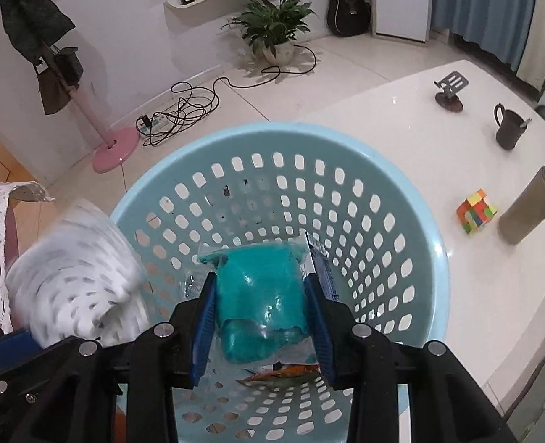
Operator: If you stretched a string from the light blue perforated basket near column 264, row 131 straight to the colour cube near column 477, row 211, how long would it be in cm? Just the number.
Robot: 38.8
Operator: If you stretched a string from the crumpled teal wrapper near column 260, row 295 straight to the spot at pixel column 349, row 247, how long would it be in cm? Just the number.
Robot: 20.2
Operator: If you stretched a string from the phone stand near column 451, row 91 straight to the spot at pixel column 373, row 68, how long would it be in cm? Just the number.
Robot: 104.4
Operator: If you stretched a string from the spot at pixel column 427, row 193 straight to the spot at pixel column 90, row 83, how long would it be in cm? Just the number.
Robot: 172.1
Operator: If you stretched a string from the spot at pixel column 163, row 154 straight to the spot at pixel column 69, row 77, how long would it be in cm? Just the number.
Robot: 69.0
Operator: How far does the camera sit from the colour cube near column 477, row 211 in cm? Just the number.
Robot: 34.4
